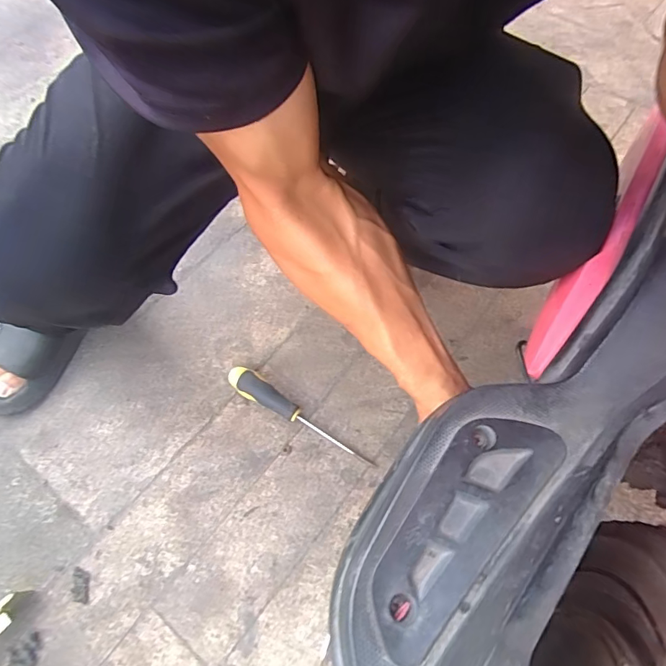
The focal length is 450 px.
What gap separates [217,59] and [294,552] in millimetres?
497

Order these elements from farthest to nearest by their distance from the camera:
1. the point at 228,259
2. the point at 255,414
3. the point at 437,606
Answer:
the point at 228,259, the point at 255,414, the point at 437,606

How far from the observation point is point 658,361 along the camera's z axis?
24.7 cm

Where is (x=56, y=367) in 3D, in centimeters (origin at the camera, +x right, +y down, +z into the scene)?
(-37.6, 4.7, 60.8)

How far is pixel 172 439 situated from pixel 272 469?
138mm

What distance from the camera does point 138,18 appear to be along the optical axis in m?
0.18

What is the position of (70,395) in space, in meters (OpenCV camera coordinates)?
(-0.356, 0.085, 0.606)

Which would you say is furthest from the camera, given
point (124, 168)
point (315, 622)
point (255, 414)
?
point (255, 414)

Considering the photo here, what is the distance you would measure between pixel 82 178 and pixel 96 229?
0.104ft

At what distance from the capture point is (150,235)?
0.31 m

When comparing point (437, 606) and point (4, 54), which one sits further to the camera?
point (4, 54)

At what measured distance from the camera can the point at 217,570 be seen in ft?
1.68

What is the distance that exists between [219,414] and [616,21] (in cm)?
120.3

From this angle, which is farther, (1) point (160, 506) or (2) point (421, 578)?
(1) point (160, 506)

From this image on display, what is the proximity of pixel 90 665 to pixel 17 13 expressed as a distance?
1360 millimetres

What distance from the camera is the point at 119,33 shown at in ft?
0.60

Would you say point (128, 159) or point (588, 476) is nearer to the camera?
point (588, 476)

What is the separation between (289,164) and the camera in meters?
0.28

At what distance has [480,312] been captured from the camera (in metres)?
0.67

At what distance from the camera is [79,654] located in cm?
47.2

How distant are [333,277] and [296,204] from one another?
0.06 m

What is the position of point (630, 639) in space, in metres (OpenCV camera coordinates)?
(0.168, 0.173, 0.252)

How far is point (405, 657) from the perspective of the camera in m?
0.20
